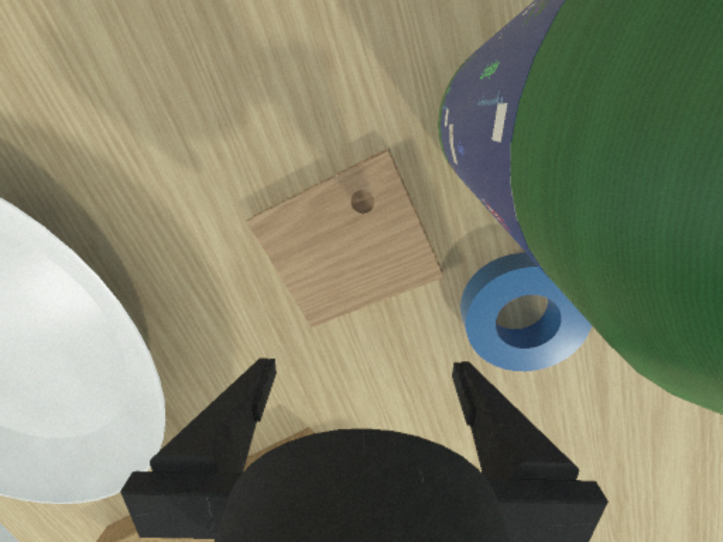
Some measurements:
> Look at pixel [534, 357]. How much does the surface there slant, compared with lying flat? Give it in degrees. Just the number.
0
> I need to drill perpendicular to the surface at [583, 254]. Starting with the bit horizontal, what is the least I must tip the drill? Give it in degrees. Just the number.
26
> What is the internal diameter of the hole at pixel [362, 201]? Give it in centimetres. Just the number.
1
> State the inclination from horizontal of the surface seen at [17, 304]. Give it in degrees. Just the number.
0
